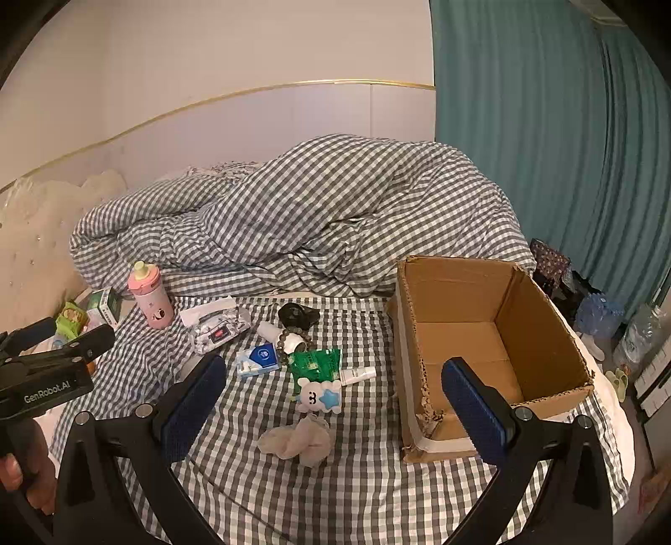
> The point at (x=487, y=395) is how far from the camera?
Approximately 2.8in.
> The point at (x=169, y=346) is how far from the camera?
Approximately 17.5in.
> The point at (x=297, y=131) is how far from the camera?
Approximately 44.8in.
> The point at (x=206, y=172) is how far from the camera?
Approximately 35.1in.
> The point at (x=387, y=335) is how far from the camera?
Approximately 18.1in.
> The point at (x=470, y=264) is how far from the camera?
Approximately 15.3in.
